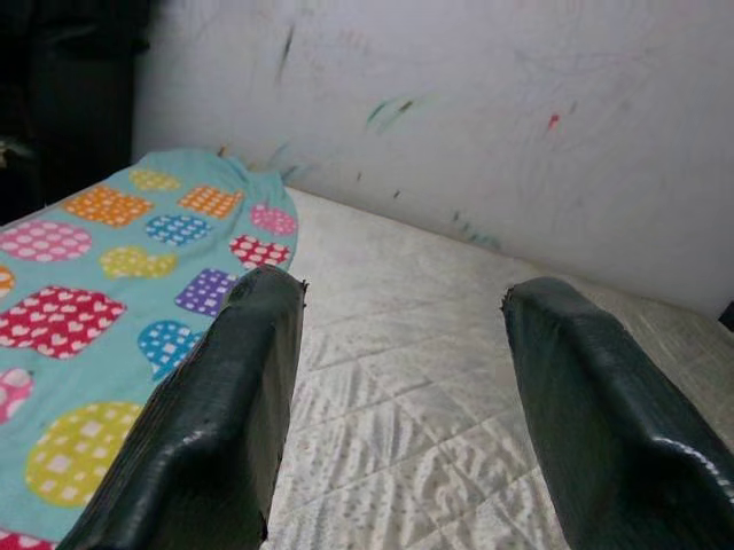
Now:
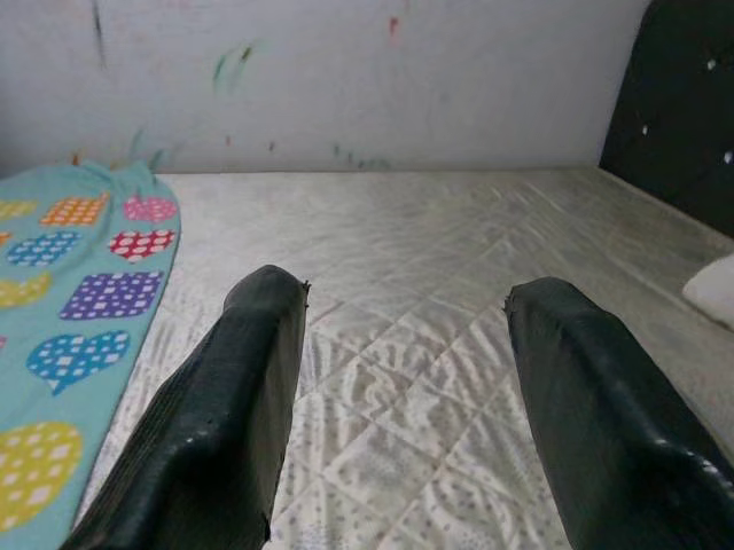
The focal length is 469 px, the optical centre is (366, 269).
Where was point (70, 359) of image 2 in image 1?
[174, 348]
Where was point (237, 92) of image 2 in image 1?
[384, 137]
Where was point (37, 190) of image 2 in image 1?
[184, 171]
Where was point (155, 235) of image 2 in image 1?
[272, 248]
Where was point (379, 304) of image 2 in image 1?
[465, 396]
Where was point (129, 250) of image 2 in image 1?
[246, 255]
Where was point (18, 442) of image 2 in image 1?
[114, 417]
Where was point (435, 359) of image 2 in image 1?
[511, 480]
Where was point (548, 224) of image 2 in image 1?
hidden
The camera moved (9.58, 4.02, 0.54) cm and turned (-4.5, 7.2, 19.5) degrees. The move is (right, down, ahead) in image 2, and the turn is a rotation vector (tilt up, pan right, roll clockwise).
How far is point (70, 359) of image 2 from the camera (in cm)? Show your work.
Same point in image 1: (174, 348)
Lens distortion: small
Without the rotation = (174, 348) rotated by (4.5, -7.2, -19.5) degrees = (140, 387)
Disparity in x = 140 - 70 = 70 px
Pixels from centre = 140 - 366 = -226 px
Depth = (focal length * move right - pixels from centre * move ahead) / disparity = (469 * 9.58 - (-226) * 0.54) / 70 = (4493.02 - (-122.04)) / 70 = 4615.06 / 70 = 65.9 cm
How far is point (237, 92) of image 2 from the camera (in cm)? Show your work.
Same point in image 1: (384, 137)
Lens distortion: small
Without the rotation = (384, 137) rotated by (4.5, -7.2, -19.5) degrees = (273, 107)
Disparity in x = 273 - 237 = 36 px
Pixels from centre = 273 - 366 = -93 px
Depth = (focal length * move right - pixels from centre * move ahead) / disparity = (469 * 9.58 - (-93) * 0.54) / 36 = (4493.02 - (-50.22)) / 36 = 4543.24 / 36 = 126.2 cm
